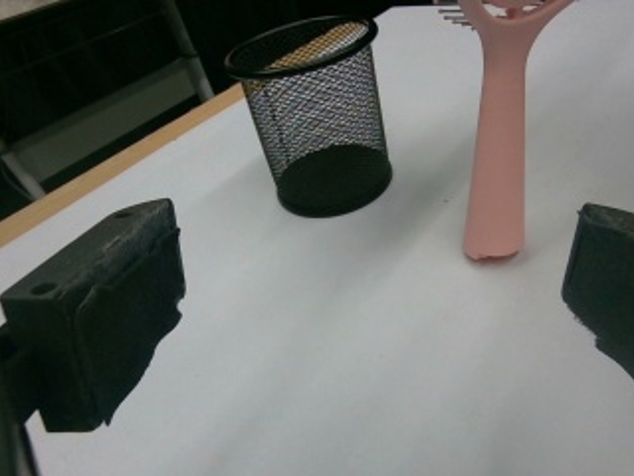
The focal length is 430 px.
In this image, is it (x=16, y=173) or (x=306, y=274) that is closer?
(x=306, y=274)

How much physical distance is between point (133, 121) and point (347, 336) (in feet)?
5.72

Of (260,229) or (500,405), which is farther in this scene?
(260,229)

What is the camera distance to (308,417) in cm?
17.9

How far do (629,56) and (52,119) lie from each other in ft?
5.78

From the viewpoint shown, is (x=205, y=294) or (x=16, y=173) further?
(x=16, y=173)

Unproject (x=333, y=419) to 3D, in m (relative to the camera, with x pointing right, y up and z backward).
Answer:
(0.007, -0.074, -0.176)

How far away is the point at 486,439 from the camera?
0.508 feet

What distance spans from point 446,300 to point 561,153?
0.15 metres

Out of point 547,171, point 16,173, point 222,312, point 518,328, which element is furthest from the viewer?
point 16,173

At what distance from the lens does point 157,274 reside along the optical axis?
8.2cm

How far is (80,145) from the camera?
5.229 feet

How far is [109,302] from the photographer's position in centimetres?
6.9

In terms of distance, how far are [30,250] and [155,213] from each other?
318mm

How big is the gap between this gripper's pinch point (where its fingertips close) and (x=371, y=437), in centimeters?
9.4

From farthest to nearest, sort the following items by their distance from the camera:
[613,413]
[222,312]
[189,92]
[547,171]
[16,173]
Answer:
1. [189,92]
2. [16,173]
3. [547,171]
4. [222,312]
5. [613,413]

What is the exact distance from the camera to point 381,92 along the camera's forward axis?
1.359ft

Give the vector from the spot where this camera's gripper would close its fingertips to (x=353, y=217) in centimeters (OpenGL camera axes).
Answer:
(0.7, 1.5, -16.4)

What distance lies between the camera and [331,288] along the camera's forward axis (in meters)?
0.23

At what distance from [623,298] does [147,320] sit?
0.281ft

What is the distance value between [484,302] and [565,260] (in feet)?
0.16

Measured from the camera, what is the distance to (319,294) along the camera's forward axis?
0.759 ft

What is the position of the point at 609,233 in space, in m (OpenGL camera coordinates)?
(0.051, 0.001, -0.072)

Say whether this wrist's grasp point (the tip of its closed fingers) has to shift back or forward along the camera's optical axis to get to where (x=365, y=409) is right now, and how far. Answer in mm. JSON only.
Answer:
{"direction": "forward", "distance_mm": 65}

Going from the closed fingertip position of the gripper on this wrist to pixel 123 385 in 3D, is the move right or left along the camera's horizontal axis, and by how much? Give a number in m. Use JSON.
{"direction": "left", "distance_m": 0.048}

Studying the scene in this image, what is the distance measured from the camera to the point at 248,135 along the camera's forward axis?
1.339 feet

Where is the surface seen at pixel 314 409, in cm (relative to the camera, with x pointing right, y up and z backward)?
(-0.1, -7.2, -18.2)
